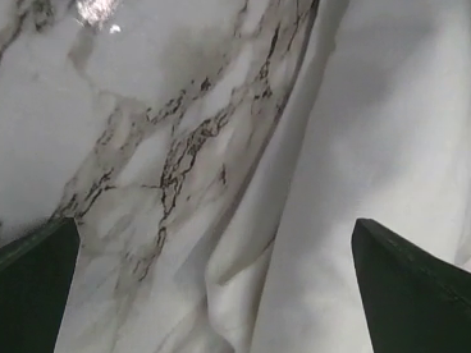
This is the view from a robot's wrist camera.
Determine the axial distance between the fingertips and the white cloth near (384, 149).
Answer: The white cloth near (384, 149) is 0.029 meters ahead.
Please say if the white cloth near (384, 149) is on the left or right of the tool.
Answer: Right, as far as I can tell.
